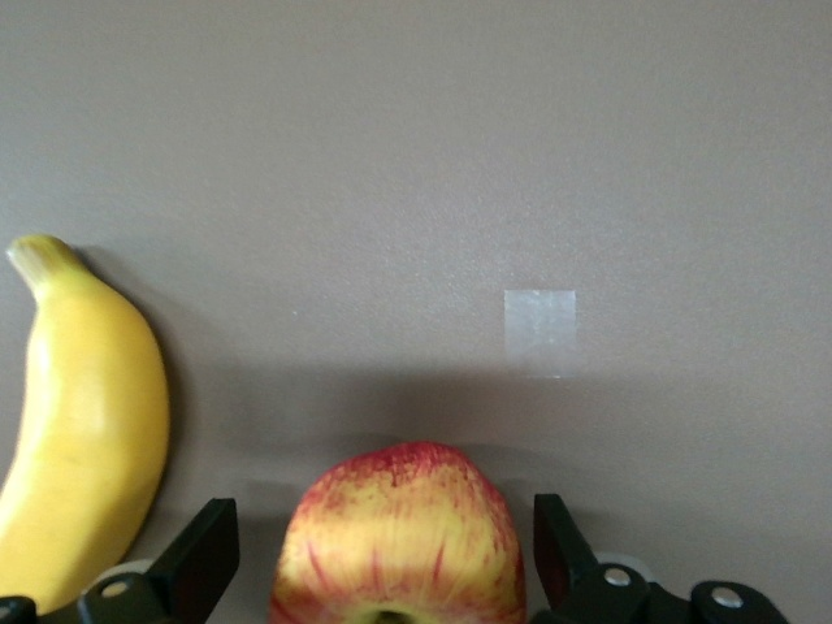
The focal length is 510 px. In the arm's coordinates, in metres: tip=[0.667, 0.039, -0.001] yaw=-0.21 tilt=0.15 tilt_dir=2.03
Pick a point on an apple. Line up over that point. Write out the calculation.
Apple: pixel (402, 546)
Spot straight below the gripper: (388, 508)
Error right in the picture ≈ 0.012 m
Error up in the picture ≈ 0.008 m, after correcting for the viewing angle (in raw pixels, the point is below the landing spot)
Picture right, in the arm's axes = (cos(yaw), sin(yaw)) = (cos(-0.21), sin(-0.21)) = (0.978, -0.208)
Picture up, in the arm's axes = (-sin(yaw), cos(yaw)) = (0.208, 0.978)
Move = error right * picture right + error up * picture up = 0.012 * (0.978, -0.208) + 0.008 * (0.208, 0.978) = (0.013, 0.005) m
Goal = tip + move = (0.667, 0.039) + (0.013, 0.005) = (0.680, 0.044) m
Length of the move = sqrt(0.013^2 + 0.005^2) = 0.014 m
Already lined up (within 0.02 m)? 0.014 < 0.02, so yes
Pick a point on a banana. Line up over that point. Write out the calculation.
Banana: pixel (85, 428)
Spot straight below the gripper: (388, 508)
Error right in the picture ≈ -0.088 m
Error up in the picture ≈ 0.029 m
Picture right, in the arm's axes = (cos(yaw), sin(yaw)) = (cos(-0.21), sin(-0.21)) = (0.978, -0.208)
Picture up, in the arm's axes = (-sin(yaw), cos(yaw)) = (0.208, 0.978)
Move = error right * picture right + error up * picture up = -0.088 * (0.978, -0.208) + 0.029 * (0.208, 0.978) = (-0.080, 0.047) m
Goal = tip + move = (0.667, 0.039) + (-0.080, 0.047) = (0.587, 0.086) m
Length of the move = sqrt((-0.080)^2 + 0.047^2) = 0.093 m
Already lined up (within 0.02 m)? 0.093 >= 0.02, so no
